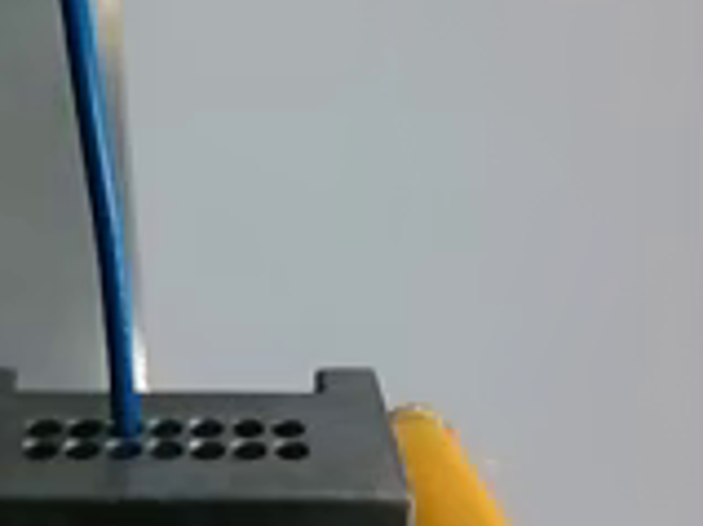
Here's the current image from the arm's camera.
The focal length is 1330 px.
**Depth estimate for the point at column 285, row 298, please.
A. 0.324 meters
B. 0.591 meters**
A

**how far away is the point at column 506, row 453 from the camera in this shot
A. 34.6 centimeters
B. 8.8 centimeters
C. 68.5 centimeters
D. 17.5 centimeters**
A

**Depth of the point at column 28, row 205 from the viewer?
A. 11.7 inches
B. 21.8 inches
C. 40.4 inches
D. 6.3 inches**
A

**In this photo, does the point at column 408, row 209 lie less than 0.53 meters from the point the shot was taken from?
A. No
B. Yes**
B

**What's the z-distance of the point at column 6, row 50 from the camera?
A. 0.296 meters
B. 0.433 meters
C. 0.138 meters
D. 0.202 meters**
A

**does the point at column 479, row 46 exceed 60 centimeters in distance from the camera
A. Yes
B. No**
B

